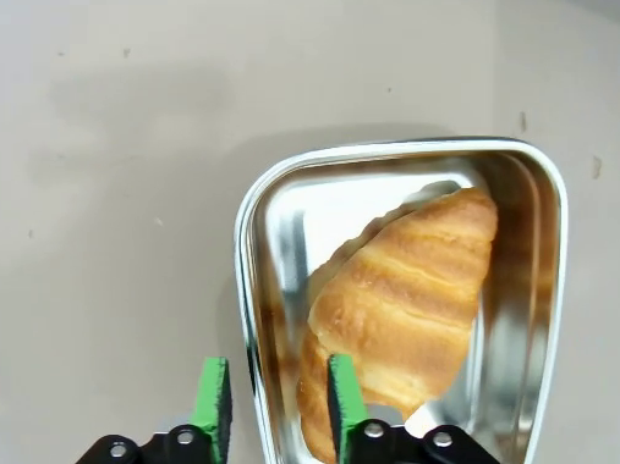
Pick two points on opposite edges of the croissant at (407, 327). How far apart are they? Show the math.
Actual size ≈ 6.9 cm
Endpoints: (311, 305), (469, 341)
Apparent size = sqrt((469 - 311)^2 + (341 - 305)^2) = 162 px
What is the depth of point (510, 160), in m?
0.173
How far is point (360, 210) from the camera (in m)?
0.198
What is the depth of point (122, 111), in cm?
18.1
